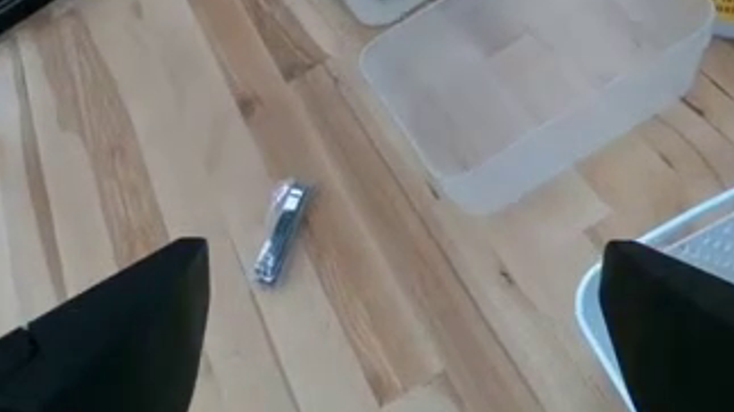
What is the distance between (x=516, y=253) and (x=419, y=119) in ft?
0.410

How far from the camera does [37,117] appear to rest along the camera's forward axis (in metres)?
0.663

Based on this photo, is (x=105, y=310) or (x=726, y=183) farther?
(x=726, y=183)

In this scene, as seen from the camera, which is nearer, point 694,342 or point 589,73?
point 694,342

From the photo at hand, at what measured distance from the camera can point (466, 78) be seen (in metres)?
0.521

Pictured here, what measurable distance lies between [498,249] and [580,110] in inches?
3.84

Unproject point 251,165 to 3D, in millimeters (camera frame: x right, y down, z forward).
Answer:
(-88, -32, 551)

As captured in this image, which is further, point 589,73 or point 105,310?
point 589,73

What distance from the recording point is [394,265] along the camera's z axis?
47.4 cm

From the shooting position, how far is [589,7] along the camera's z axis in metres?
0.515

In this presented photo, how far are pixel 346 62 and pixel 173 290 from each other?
49.3 cm

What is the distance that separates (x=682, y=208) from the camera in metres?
0.431

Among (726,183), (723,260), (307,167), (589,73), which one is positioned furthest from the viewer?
(307,167)

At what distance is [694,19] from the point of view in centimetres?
44.1

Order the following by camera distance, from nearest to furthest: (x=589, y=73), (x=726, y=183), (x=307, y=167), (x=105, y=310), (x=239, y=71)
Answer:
(x=105, y=310) → (x=726, y=183) → (x=589, y=73) → (x=307, y=167) → (x=239, y=71)

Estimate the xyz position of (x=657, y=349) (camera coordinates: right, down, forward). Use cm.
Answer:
(3.6, 1.7, 9.3)

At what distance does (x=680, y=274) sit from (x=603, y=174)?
38.0 centimetres

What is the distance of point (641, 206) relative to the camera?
0.439 meters

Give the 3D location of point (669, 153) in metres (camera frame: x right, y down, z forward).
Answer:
(0.182, -0.032, 0.448)

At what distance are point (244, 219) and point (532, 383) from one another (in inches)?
9.03

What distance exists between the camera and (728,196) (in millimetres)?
334

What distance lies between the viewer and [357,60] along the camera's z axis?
0.565m

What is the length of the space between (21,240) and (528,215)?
40.6 cm
